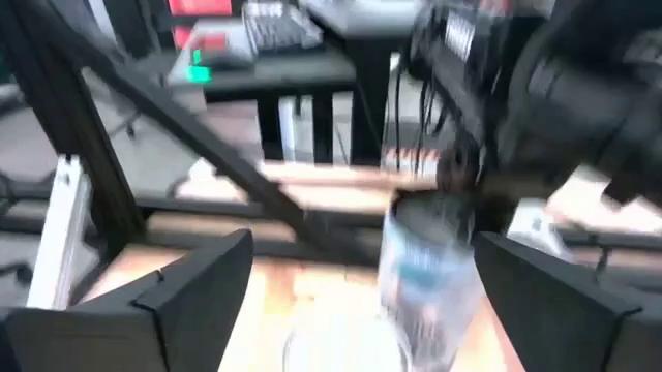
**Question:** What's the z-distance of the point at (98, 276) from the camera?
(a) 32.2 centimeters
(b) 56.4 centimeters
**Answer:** a

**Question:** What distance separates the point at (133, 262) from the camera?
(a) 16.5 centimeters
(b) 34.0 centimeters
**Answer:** b

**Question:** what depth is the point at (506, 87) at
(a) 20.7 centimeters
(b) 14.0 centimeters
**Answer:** a

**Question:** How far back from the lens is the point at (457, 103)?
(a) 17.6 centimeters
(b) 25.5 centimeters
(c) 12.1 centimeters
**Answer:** b

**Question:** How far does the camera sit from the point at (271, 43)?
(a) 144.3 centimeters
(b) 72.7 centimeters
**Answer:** b

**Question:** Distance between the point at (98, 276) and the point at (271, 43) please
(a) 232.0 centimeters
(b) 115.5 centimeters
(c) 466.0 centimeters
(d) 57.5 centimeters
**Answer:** d

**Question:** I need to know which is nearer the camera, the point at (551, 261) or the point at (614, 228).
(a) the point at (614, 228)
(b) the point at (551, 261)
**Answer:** b

